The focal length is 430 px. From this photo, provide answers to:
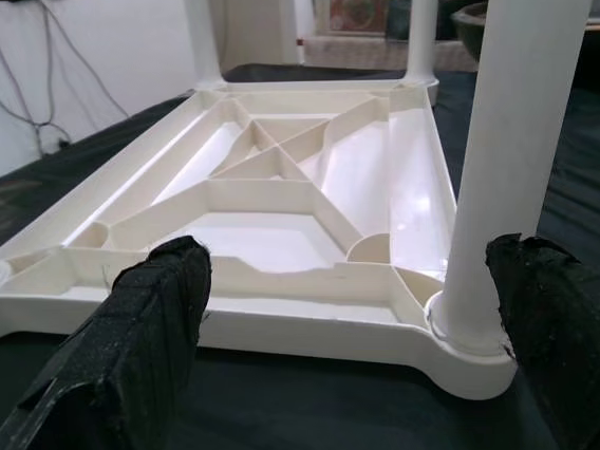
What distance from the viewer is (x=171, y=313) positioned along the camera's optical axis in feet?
0.262

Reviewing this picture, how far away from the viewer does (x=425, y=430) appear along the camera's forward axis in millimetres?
178

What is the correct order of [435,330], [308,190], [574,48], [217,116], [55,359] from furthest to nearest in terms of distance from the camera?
[217,116]
[308,190]
[435,330]
[574,48]
[55,359]

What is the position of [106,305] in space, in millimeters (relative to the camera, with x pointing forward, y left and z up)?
(74, 33, -14)

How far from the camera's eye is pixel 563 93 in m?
0.134

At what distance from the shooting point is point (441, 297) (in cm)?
18.6

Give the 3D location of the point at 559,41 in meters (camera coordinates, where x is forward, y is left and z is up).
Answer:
(0.128, -0.081, 0.057)

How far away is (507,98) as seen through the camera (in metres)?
0.138

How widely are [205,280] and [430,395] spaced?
13.4 cm

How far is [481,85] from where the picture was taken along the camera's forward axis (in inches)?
5.72

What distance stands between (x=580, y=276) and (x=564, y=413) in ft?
0.078

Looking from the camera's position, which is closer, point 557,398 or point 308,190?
point 557,398

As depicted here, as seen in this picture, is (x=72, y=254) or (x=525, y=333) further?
(x=72, y=254)

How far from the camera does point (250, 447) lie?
178 millimetres

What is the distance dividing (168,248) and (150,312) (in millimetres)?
26

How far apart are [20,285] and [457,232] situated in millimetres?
225

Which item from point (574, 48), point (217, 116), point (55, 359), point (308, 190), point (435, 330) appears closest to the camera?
point (55, 359)

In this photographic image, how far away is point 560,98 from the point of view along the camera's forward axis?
0.443 ft

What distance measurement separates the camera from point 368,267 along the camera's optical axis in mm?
210

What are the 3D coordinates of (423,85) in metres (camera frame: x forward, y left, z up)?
(0.478, -0.141, 0.160)

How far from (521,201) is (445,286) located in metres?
0.050

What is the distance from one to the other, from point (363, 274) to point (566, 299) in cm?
14.1

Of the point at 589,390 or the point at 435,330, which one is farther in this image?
the point at 435,330
